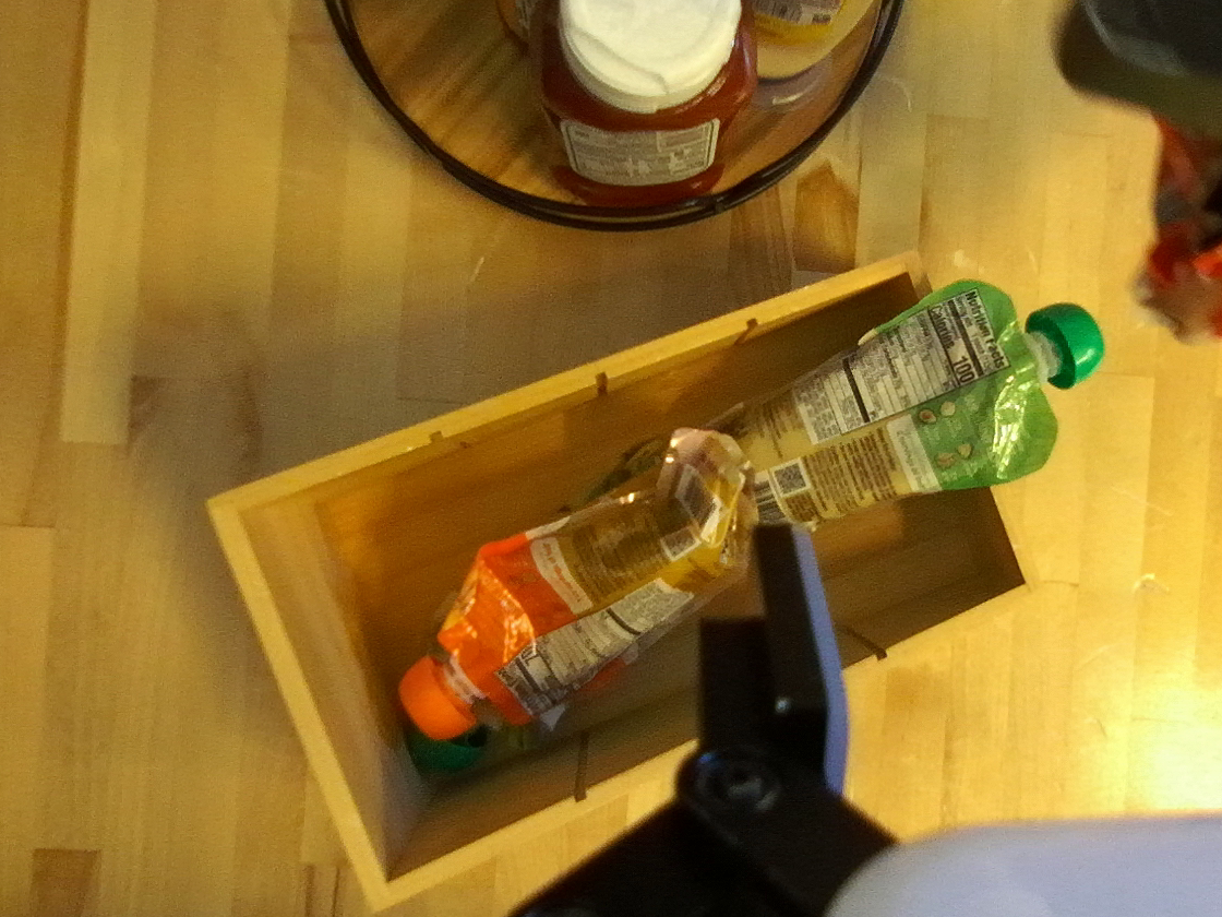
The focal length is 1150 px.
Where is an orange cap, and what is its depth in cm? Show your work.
Location: (439, 713)
Edges: (408, 668), (455, 736)
Size in the image = √((455 − 408)² + (736 − 668)²) = 83 px
True size ≈ 3.1 cm
Depth = focal length × true size ÷ size in the image = 1150 × 3.1 ÷ 83 = 43.0 cm
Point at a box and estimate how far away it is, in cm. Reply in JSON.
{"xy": [351, 533], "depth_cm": 48.5}
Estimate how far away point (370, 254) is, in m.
0.497
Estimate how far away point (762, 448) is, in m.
0.456
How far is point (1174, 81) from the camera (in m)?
0.214
